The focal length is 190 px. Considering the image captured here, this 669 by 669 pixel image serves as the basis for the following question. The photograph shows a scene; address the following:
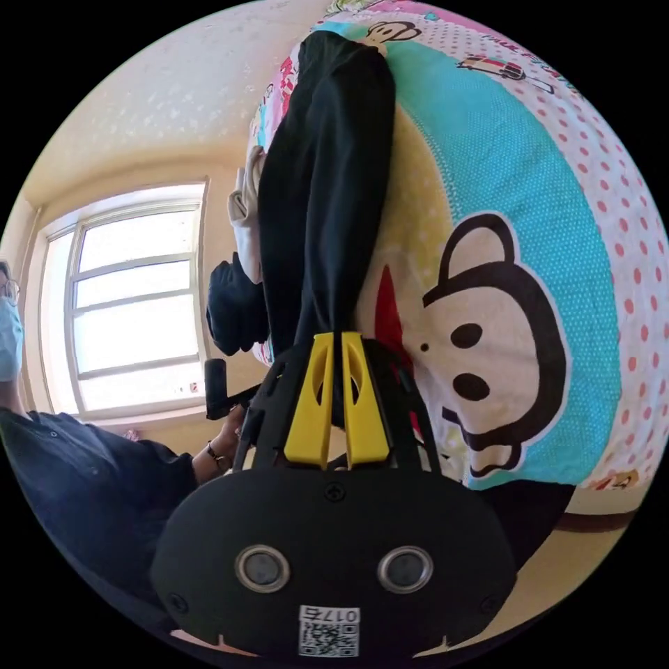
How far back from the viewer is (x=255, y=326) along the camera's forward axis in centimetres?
51.0
